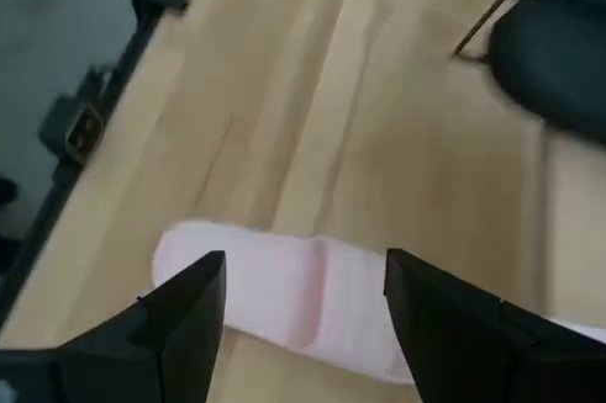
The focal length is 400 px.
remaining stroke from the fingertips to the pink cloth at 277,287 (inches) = 7.1
